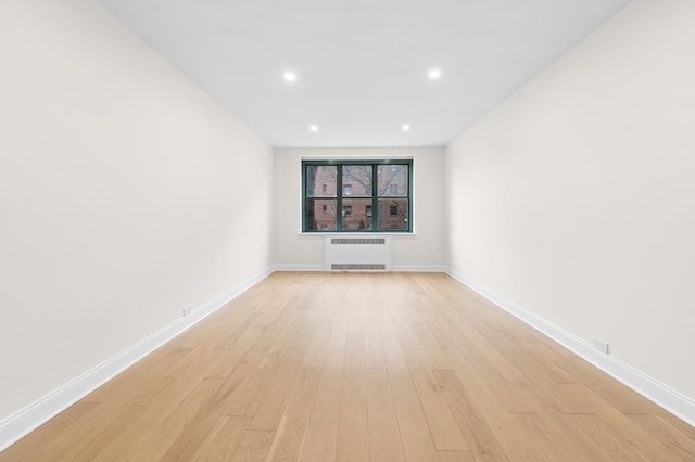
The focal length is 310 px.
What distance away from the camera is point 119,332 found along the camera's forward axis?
2205mm

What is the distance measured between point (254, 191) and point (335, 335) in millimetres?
3102

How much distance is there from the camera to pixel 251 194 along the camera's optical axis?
4.96m

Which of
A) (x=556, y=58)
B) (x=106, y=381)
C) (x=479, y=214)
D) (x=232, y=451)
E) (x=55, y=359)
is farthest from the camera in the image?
(x=479, y=214)

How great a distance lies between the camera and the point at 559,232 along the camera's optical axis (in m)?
2.73

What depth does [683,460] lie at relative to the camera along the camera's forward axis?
4.50 ft

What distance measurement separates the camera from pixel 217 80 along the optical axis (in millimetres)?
3199

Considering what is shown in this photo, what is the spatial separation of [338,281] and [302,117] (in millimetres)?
2682

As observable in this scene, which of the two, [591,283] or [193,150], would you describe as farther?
[193,150]

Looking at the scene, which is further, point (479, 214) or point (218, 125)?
point (479, 214)

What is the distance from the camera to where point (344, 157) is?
6.27 metres

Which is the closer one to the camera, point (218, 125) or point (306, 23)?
point (306, 23)

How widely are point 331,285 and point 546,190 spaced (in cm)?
322

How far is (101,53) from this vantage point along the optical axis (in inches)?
81.8

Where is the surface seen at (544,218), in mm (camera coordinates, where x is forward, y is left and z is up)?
(2943, -1860, 118)

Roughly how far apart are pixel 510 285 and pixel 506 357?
138 centimetres

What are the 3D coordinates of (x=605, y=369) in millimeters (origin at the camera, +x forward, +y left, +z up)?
(2205, -1824, -979)

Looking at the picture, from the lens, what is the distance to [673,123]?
1.79 metres

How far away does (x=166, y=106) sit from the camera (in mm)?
2777

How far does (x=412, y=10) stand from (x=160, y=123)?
221 centimetres

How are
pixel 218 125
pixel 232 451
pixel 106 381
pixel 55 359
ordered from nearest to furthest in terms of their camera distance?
pixel 232 451
pixel 55 359
pixel 106 381
pixel 218 125

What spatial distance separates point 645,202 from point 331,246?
4.89 metres

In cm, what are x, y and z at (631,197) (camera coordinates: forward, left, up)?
(205, -186, 22)
